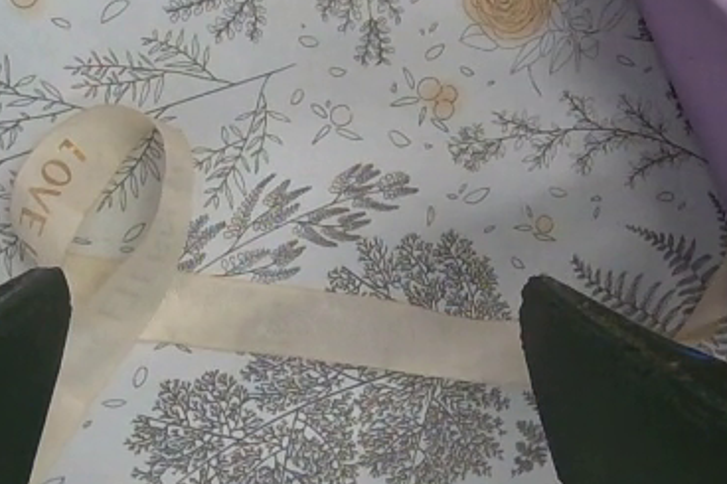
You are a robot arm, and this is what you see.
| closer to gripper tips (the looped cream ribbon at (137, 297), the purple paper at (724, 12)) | The looped cream ribbon |
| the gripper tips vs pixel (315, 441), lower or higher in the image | Higher |
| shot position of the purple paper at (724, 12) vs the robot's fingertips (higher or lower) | Higher |
